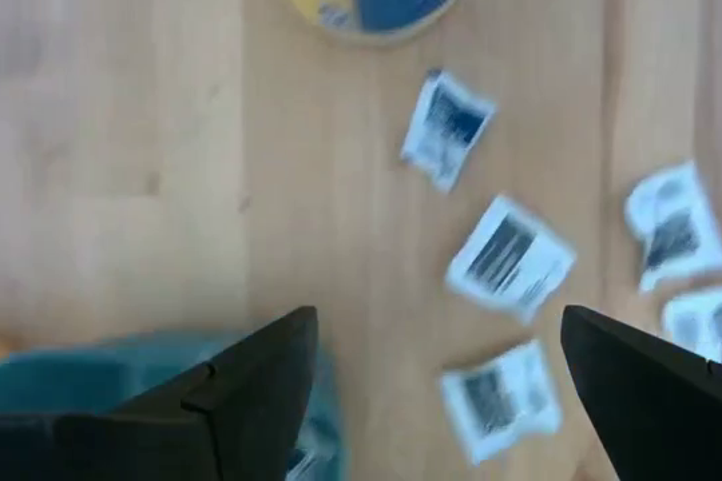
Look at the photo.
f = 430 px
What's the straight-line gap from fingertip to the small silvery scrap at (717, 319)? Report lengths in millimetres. 190 mm
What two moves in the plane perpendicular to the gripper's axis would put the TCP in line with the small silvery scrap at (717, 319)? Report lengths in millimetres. right 153 mm and down 55 mm
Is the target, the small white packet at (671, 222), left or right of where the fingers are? right
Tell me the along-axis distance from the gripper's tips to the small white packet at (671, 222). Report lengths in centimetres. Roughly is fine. 11 cm
